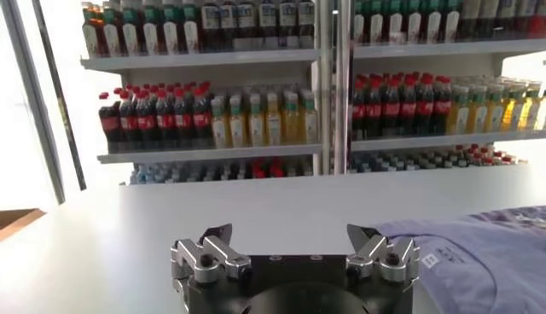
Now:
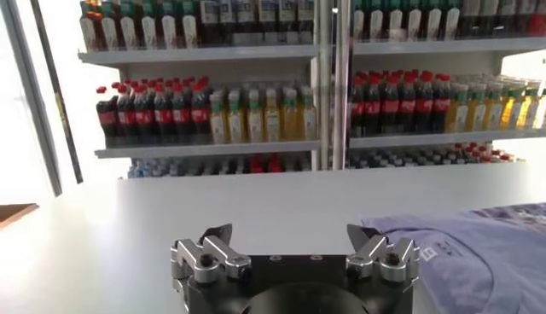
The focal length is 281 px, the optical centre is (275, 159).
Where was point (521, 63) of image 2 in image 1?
[522, 65]
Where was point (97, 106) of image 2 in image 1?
[100, 111]
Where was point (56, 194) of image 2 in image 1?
[60, 201]
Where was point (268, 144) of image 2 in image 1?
[269, 148]
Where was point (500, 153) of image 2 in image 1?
[501, 154]
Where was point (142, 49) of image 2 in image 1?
[144, 54]
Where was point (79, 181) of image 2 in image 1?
[83, 187]
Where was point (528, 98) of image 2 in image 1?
[529, 99]
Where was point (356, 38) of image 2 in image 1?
[356, 42]
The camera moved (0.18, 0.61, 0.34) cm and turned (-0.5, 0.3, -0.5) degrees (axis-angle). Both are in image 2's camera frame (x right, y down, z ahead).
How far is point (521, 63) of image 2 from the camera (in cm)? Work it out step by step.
Match in image 1: (522, 65)
Lens distortion: small
Without the rotation = (522, 65) rotated by (0.5, -0.3, 0.5) degrees = (521, 65)
Shift in y = 65 - 63 = 2 px, too small to triangulate
Depth by eye: about 136.2 cm
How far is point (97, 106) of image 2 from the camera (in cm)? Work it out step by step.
Match in image 1: (100, 111)
Lens distortion: small
Without the rotation = (100, 111) rotated by (0.5, -0.3, 0.5) degrees = (98, 107)
Shift in x = 98 - 97 = 1 px, too small to triangulate
Depth by eye: about 106.4 cm
